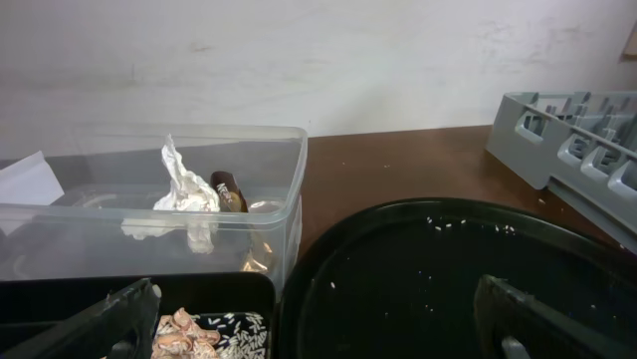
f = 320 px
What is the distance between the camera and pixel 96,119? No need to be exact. 542 millimetres
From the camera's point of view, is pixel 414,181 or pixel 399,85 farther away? pixel 399,85
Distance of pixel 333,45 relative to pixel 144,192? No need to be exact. 387 millimetres
